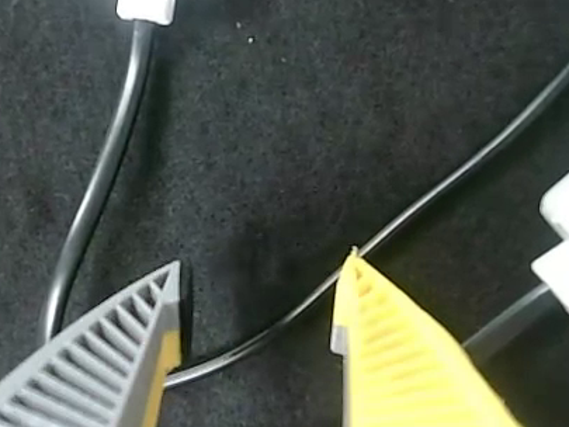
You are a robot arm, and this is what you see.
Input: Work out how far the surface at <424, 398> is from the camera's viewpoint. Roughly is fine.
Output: It's about 9 cm away.
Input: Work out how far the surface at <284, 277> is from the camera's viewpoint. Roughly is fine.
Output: It's about 14 cm away.
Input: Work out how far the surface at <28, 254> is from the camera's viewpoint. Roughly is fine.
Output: It's about 15 cm away.
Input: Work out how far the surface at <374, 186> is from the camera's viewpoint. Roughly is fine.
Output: It's about 13 cm away.
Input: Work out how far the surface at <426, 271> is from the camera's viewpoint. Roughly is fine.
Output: It's about 13 cm away.
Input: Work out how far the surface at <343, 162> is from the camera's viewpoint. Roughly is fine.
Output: It's about 13 cm away.
